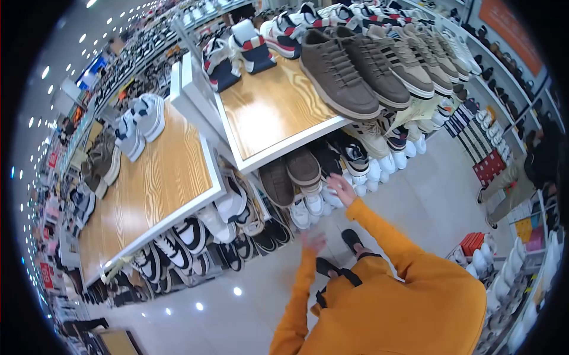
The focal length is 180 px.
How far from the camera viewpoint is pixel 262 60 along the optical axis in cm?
41.3

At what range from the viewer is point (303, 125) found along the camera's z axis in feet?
1.222

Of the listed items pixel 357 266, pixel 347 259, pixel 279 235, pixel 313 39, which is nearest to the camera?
pixel 313 39

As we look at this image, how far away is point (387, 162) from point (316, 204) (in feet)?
1.660

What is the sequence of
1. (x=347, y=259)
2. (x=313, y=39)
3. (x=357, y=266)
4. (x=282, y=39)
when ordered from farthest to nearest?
1. (x=347, y=259)
2. (x=357, y=266)
3. (x=282, y=39)
4. (x=313, y=39)

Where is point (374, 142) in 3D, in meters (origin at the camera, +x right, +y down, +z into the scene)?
(0.329, -0.170, 0.660)

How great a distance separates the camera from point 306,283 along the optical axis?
495 mm

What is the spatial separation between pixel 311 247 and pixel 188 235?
1.378ft

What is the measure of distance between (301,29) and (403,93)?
1.017 feet

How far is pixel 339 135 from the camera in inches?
28.02

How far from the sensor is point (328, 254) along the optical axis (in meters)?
1.353

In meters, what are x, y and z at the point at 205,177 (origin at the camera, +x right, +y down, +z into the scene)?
(-0.193, -0.016, 0.371)

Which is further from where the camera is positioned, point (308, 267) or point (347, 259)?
point (347, 259)

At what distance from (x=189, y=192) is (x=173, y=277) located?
0.996 meters

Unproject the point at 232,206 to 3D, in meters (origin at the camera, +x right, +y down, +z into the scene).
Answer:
(-0.176, 0.064, 0.520)

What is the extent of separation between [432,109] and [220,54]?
0.754m

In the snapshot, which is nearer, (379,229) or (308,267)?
(379,229)

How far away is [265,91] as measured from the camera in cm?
42.3

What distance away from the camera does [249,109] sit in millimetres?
409

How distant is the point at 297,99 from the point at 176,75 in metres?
0.303

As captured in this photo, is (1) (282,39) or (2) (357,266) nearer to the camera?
(1) (282,39)

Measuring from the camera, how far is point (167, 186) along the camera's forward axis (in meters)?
0.380

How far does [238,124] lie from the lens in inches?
15.69
